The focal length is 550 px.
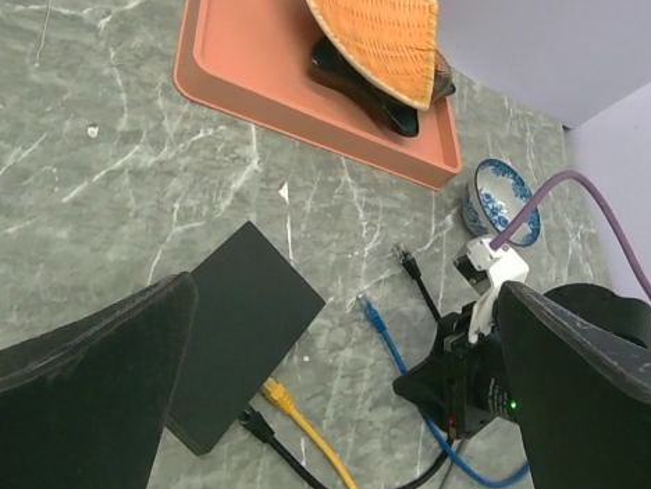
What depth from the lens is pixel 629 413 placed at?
74 mm

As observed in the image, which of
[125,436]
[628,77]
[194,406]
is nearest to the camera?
[125,436]

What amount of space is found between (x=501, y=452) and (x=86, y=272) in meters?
0.44

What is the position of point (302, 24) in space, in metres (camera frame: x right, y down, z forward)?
(-0.026, -0.254, 0.623)

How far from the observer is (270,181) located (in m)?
0.53

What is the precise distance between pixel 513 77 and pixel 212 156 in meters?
0.57

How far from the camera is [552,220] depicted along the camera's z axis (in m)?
0.81

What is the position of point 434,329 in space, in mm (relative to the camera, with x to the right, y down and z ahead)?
(117, 91, 581)

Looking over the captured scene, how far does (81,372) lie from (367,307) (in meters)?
0.45

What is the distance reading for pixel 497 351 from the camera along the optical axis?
412mm

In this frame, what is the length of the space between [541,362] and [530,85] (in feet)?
2.85

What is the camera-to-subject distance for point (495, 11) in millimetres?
728

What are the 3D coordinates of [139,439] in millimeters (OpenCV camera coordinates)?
(-40, 42, 121)

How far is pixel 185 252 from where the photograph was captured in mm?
454

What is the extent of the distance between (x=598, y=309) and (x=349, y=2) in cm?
45.1

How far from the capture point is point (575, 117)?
963mm

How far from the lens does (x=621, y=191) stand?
0.90 m

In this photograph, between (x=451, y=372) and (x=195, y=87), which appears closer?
(x=451, y=372)

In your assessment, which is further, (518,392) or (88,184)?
(88,184)

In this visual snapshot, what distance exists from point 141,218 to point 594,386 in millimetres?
409

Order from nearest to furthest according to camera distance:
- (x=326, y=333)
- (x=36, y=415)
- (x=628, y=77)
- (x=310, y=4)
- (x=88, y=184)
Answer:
(x=36, y=415)
(x=88, y=184)
(x=326, y=333)
(x=310, y=4)
(x=628, y=77)

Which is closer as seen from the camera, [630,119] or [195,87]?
[195,87]

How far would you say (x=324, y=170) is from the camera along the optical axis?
1.896ft
